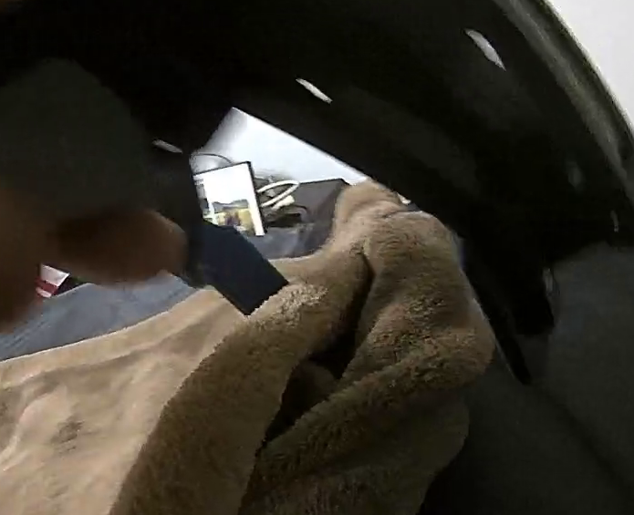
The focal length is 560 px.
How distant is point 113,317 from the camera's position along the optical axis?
41.0 centimetres

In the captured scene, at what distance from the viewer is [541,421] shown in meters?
0.214

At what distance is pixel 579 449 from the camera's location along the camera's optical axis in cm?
19.6

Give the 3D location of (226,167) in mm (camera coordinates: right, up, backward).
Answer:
(-128, 136, -824)

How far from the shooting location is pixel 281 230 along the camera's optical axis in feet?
2.868

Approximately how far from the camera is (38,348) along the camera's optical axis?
0.408 metres

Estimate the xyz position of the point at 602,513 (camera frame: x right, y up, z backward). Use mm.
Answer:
(106, -82, -168)

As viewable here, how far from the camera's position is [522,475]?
0.636 feet

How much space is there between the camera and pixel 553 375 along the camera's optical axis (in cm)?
23.4

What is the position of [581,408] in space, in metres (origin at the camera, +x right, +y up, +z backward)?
(0.113, -0.055, -0.213)

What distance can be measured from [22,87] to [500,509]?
7.68 inches

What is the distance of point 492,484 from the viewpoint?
19.4 centimetres

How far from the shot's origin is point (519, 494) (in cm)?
18.7
